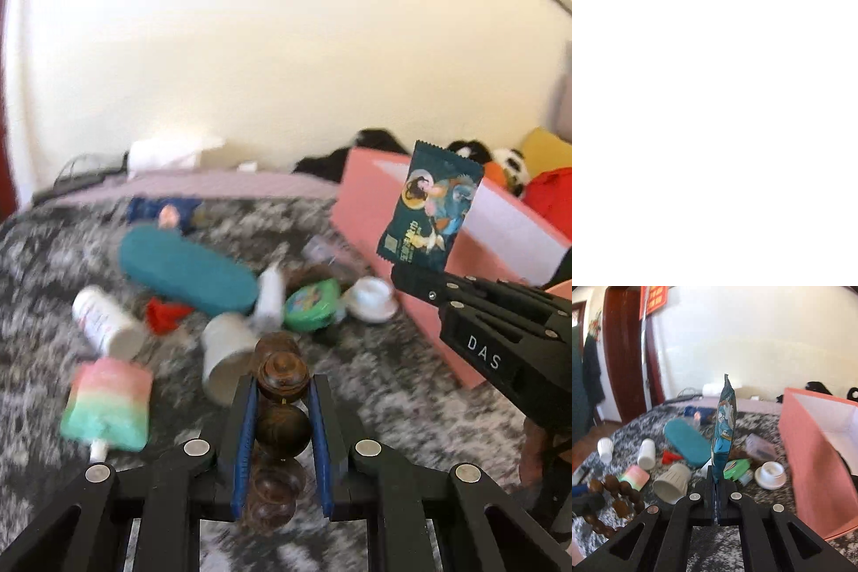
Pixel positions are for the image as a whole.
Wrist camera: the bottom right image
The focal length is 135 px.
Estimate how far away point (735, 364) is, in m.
0.623
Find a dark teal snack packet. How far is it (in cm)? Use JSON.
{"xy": [724, 427], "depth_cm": 8.9}
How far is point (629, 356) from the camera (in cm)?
118.4
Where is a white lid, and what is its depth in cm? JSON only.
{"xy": [770, 475], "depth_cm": 22.4}
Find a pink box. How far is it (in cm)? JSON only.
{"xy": [810, 462], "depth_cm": 16.7}
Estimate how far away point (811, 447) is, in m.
0.171
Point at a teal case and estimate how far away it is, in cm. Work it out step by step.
Pixel: (687, 442)
Opposite edges: (677, 451), (698, 431)
Span in the image = sqrt((698 - 677)**2 + (451 - 431)**2) = 29 px
Actual span ~ 7.0 cm
Depth = focal length * actual span / span in the image = 135 * 7.0 / 29 = 32.6 cm
